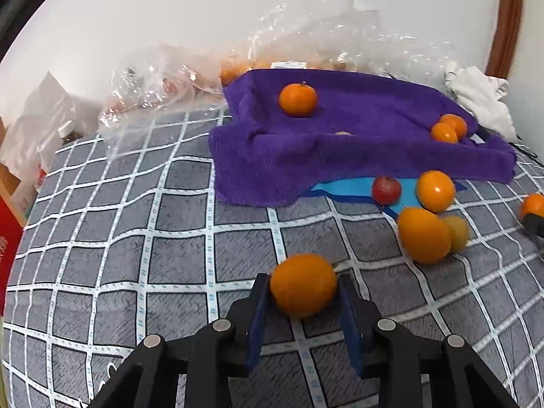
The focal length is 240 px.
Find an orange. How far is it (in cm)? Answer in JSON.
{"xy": [303, 283], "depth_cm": 10.5}
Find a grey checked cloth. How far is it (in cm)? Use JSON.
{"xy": [131, 249], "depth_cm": 12.7}
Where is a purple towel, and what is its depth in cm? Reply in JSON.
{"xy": [269, 157], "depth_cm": 14.9}
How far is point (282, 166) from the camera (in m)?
0.154
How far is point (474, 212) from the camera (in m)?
0.182
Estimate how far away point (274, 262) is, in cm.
13.4
